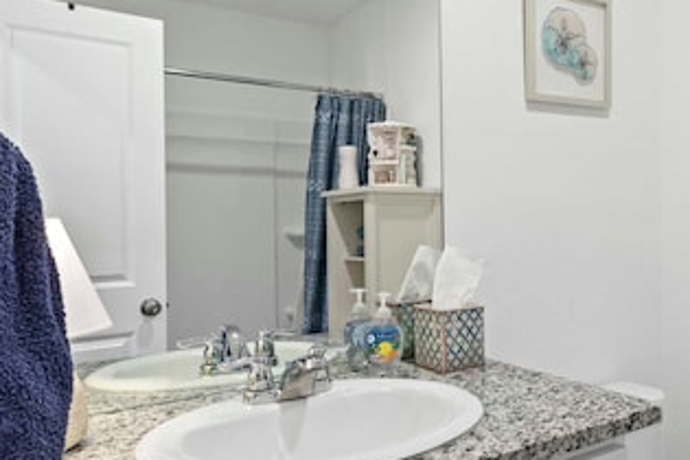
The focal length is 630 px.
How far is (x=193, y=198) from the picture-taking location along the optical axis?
126 centimetres

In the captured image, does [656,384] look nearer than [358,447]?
No

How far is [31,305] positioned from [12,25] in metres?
0.66

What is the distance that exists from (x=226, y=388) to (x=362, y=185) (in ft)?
1.64

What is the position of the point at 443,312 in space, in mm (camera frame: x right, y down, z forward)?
(209, 170, 1289)

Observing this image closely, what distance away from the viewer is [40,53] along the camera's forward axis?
1167 mm

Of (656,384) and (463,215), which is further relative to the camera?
(656,384)

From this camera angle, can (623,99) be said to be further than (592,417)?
Yes

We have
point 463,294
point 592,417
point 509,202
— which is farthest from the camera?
point 509,202

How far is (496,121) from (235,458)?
96 centimetres

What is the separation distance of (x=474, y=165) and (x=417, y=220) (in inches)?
8.0

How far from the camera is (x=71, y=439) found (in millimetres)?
972

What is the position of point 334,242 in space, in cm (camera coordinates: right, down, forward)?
(-1, 3, 139)

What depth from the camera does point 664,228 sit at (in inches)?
69.2

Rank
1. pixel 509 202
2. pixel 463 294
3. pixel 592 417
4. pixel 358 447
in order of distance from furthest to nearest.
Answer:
pixel 509 202 > pixel 463 294 > pixel 358 447 > pixel 592 417

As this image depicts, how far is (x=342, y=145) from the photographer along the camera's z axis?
1.41 metres

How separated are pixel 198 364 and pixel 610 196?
1158mm

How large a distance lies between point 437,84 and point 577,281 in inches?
26.1

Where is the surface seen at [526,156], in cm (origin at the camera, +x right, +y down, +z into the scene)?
(48, -19, 158)

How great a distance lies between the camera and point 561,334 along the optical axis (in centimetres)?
162

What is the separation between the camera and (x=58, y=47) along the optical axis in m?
1.18

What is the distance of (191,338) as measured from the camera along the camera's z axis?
4.16 feet

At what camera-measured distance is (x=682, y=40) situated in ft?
5.54
